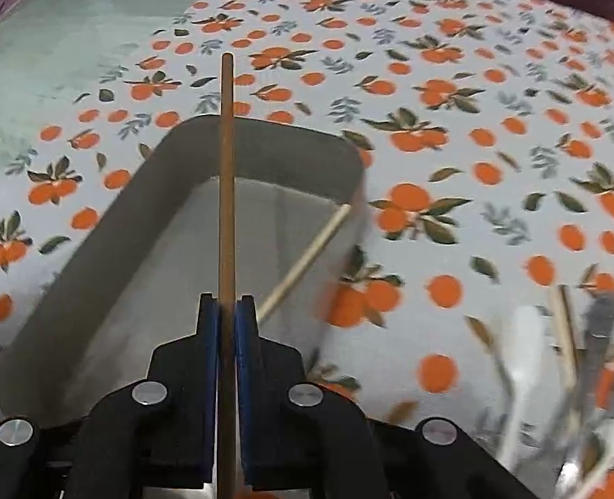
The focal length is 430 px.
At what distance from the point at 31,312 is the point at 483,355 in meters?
0.229

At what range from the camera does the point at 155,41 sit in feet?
1.413

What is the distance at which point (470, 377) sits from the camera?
20.7cm

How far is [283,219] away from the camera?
26.7 centimetres

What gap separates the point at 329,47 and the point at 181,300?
29.3 centimetres

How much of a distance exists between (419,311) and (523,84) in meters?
0.261

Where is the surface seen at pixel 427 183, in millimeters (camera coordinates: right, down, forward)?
(83, -43, 283)

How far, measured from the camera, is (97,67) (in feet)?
1.374

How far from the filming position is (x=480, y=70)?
0.362m

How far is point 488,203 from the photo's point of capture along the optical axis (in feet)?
0.887

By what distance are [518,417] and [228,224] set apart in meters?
0.175

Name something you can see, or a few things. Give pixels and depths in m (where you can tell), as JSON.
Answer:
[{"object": "pale chopstick", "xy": [309, 254], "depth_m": 0.245}, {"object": "grey metal tray", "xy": [83, 264], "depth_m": 0.201}, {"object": "brown chopstick", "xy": [226, 180]}]

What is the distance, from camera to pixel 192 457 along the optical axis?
0.069 m

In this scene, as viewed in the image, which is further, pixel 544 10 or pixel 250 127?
pixel 544 10

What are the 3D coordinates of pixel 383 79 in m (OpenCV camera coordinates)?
(0.072, -0.148, 0.356)

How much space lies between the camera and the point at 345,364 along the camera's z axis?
215 millimetres

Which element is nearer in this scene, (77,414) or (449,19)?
(77,414)

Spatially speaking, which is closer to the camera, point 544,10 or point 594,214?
point 594,214
